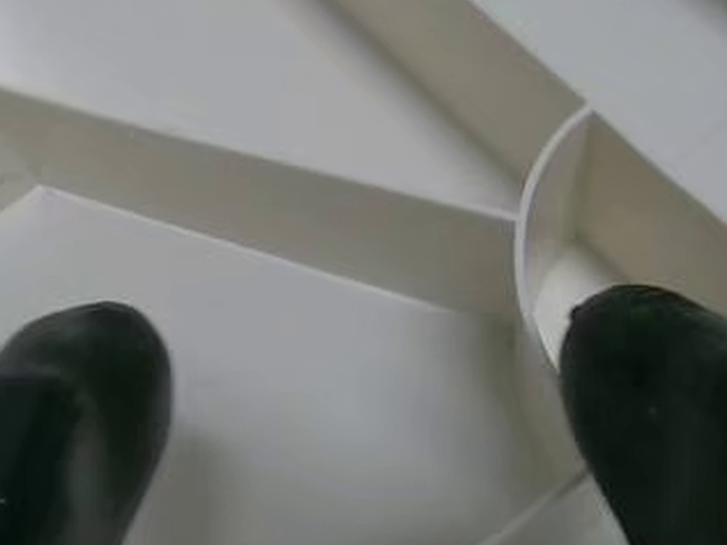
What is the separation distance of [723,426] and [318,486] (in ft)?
0.219

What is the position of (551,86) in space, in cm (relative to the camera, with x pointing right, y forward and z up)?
(2.5, 13.2, 2.5)

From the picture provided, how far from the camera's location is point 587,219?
0.142 metres

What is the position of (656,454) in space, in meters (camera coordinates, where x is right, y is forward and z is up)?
(0.024, 0.082, -0.015)

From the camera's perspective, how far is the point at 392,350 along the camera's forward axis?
0.139 m

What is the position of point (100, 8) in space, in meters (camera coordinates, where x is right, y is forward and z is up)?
(-0.051, 0.178, 0.051)

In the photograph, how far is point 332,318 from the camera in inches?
5.65

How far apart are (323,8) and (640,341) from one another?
0.344 feet

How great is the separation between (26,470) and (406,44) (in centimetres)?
11.1

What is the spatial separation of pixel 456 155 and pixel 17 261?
7.4 centimetres

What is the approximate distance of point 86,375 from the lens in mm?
77

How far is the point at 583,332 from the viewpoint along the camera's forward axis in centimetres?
9.8

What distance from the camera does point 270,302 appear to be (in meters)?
0.147

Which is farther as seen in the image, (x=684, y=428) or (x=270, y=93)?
(x=270, y=93)

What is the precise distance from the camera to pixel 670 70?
0.153 meters

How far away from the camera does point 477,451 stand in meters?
0.126

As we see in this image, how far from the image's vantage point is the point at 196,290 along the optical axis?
5.86 inches

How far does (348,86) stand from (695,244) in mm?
61
